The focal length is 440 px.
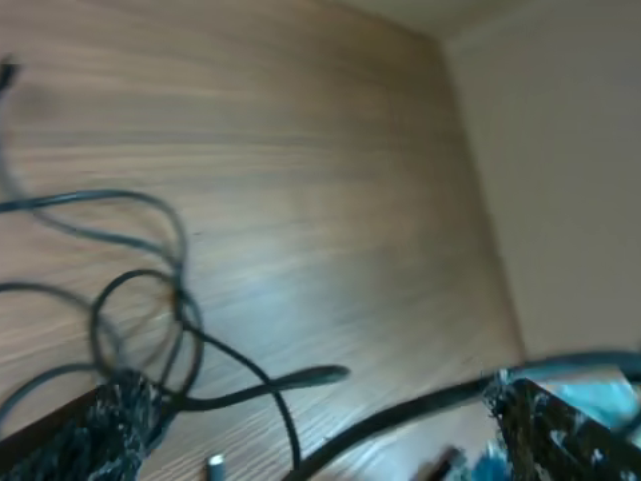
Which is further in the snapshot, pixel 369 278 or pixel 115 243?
pixel 369 278

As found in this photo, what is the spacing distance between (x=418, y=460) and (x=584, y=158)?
626 millimetres

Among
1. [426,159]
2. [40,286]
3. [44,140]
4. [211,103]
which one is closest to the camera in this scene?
[40,286]

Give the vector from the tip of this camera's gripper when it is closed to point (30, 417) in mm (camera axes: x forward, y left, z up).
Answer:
(211, 205, -90)

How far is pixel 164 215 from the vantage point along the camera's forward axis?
1.331 ft

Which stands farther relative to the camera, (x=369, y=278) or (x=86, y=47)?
(x=369, y=278)

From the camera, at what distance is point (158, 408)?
1.208ft

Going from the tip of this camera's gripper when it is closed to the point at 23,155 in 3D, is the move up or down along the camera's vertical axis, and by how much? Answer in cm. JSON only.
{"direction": "up", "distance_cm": 9.9}

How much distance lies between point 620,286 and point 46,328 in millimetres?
907

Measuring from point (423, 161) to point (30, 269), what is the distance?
619 millimetres

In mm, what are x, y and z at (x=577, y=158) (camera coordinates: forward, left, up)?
(812, -494, 158)

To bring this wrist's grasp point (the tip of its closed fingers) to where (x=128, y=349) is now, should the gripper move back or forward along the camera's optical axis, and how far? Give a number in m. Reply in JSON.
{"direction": "forward", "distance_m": 0.266}

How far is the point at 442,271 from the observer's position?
74.0 cm

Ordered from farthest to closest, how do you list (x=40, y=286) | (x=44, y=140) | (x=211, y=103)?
(x=211, y=103) > (x=44, y=140) > (x=40, y=286)

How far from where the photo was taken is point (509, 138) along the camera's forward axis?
0.890 metres

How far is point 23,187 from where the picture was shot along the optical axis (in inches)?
13.03

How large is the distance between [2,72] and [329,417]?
449 mm

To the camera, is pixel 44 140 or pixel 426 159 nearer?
pixel 44 140

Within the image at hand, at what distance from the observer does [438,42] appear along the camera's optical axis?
91.1cm

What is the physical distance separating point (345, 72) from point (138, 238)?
41.5 cm

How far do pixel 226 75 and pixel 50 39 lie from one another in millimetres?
174

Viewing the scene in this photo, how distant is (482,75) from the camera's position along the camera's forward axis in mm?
904

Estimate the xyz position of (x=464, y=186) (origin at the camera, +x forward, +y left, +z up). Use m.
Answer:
(0.863, -0.289, 0.109)

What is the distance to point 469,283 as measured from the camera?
2.619ft

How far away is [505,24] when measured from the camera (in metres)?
0.856

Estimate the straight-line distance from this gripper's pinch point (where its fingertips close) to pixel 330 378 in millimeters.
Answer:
436

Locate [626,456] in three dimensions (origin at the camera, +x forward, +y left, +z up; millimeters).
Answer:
(60, -44, -31)
